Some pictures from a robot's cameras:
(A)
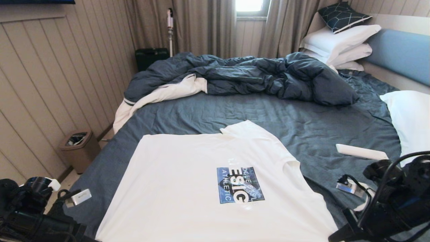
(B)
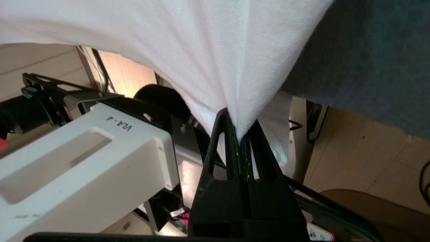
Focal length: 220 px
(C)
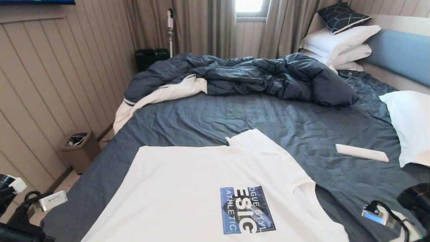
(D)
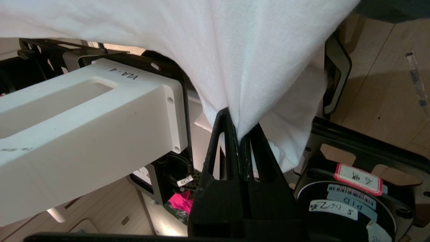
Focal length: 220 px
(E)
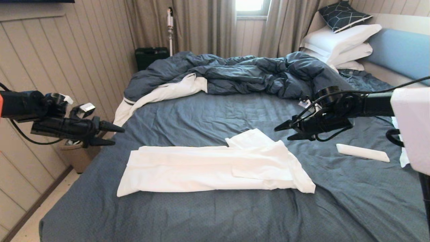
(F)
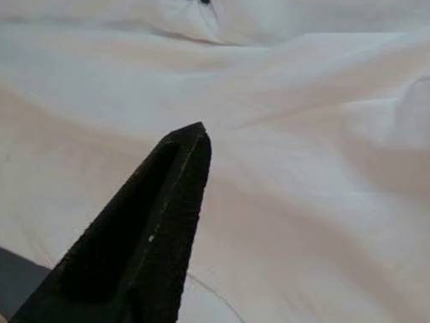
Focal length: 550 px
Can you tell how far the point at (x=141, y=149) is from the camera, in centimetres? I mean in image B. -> around 33.2cm
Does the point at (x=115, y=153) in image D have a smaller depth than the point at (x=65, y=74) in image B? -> yes
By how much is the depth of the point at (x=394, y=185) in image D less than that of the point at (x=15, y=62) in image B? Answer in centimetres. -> 95.8cm
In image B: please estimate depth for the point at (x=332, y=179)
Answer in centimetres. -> around 94.2cm
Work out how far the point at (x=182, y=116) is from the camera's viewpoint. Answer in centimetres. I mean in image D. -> around 33.2cm
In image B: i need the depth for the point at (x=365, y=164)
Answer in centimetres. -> around 82.2cm
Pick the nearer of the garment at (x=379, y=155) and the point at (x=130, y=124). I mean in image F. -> the garment at (x=379, y=155)
